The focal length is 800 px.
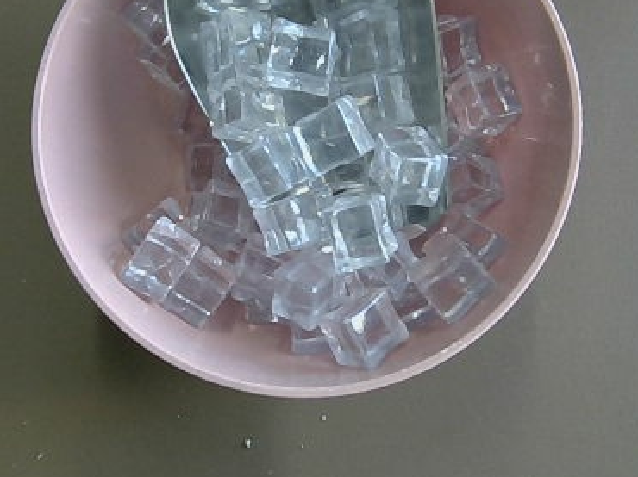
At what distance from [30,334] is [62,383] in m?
0.028

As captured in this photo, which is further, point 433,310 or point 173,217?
point 173,217

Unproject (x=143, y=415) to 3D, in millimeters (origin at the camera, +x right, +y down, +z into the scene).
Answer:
(-83, 84, 377)

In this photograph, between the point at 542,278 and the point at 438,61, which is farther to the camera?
the point at 542,278

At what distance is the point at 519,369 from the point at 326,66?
17.3cm

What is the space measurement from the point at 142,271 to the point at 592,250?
20.9cm

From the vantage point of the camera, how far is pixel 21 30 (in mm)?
399

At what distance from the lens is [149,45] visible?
33.5 centimetres

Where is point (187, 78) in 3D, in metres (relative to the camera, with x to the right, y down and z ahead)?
(-0.050, -0.061, 0.302)

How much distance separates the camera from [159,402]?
0.378 metres

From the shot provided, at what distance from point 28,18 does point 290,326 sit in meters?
0.216

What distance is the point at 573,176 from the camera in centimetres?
28.5

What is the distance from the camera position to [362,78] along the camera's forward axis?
0.988 ft

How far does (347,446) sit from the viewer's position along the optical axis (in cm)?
37.3

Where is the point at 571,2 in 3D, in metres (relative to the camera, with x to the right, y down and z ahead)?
(0.124, -0.116, 0.391)

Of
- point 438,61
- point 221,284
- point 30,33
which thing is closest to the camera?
point 438,61

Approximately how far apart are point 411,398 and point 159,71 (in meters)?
0.188

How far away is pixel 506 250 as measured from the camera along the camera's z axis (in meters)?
0.313

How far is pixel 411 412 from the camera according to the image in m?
0.374

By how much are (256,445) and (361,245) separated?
0.431ft

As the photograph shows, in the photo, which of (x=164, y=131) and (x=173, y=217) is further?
(x=164, y=131)

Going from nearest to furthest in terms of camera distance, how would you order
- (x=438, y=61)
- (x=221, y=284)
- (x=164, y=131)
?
(x=438, y=61), (x=221, y=284), (x=164, y=131)

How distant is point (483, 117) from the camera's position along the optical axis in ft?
1.091
